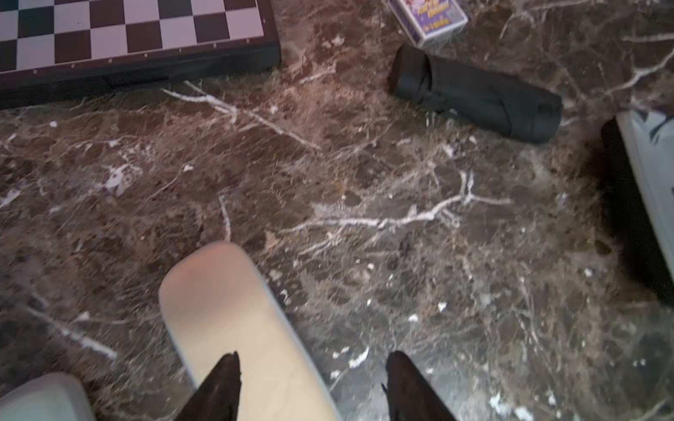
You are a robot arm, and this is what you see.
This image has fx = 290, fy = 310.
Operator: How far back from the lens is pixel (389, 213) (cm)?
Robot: approximately 28 cm
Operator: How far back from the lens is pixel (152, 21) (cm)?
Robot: approximately 26 cm
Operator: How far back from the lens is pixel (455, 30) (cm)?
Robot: approximately 34 cm
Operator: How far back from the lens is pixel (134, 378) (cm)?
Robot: approximately 22 cm
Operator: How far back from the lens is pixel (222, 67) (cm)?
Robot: approximately 28 cm
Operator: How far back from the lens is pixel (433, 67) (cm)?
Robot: approximately 28 cm
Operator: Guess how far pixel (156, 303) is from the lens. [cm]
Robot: approximately 23 cm
